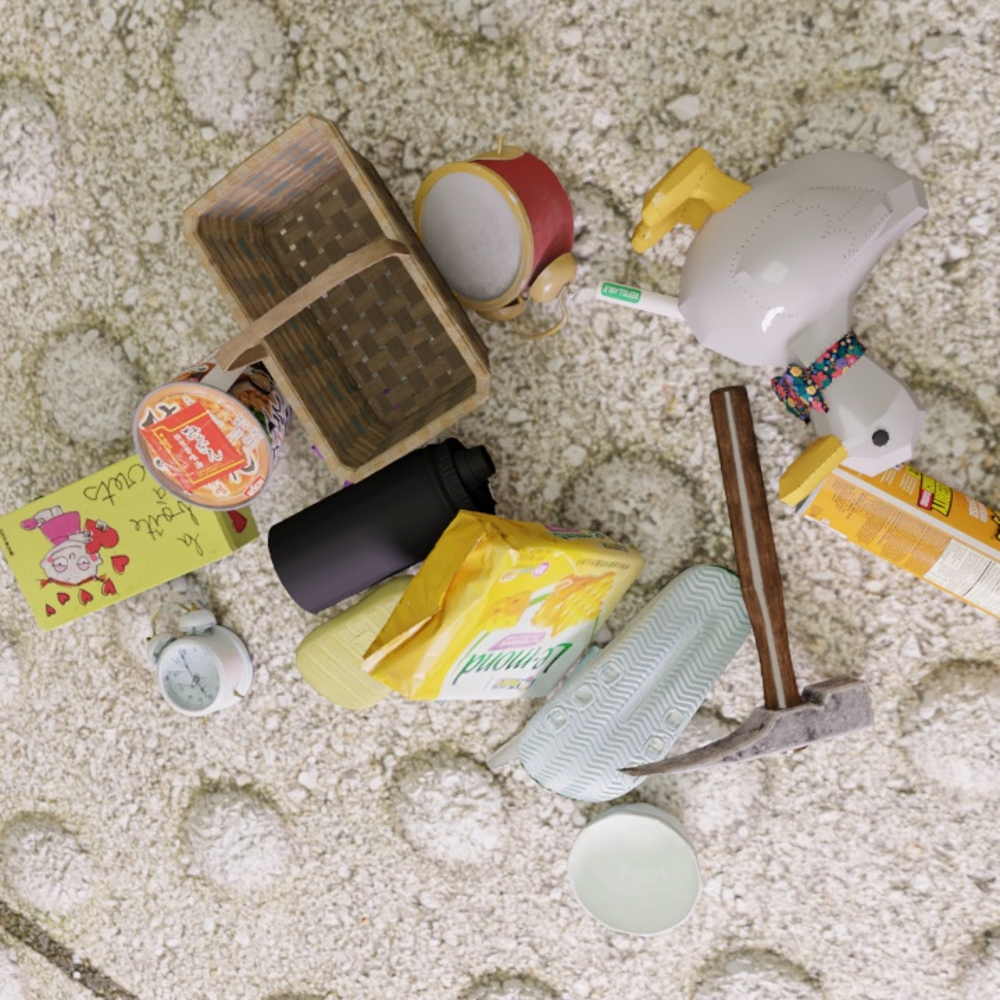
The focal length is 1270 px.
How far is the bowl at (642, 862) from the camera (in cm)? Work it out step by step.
Edges: (567, 872), (700, 872)
Actual size across the view ≈ 11.8 cm
Size in pixels = 700 − 567 = 133 px
Distance = focal length × actual size ÷ size in pixels = 1270 × 11.8 ÷ 133 = 112.7 cm
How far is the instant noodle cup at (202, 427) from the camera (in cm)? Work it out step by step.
Edges: (132, 426), (288, 426)
Actual size across the view ≈ 13.4 cm
Size in pixels = 288 − 132 = 156 px
Distance = focal length × actual size ÷ size in pixels = 1270 × 13.4 ÷ 156 = 109.1 cm
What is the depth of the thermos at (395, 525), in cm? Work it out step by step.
Edges: (279, 578), (495, 466)
Actual size across the view ≈ 20.4 cm
Size in pixels = √((495 − 279)² + (578 − 466)²) = 243 px
Distance = focal length × actual size ÷ size in pixels = 1270 × 20.4 ÷ 243 = 106.6 cm
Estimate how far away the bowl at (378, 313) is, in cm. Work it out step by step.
Edges: (380, 240), (380, 407)
Actual size across the view ≈ 14.2 cm
Size in pixels = 407 − 240 = 167 px
Distance = focal length × actual size ÷ size in pixels = 1270 × 14.2 ÷ 167 = 108.0 cm
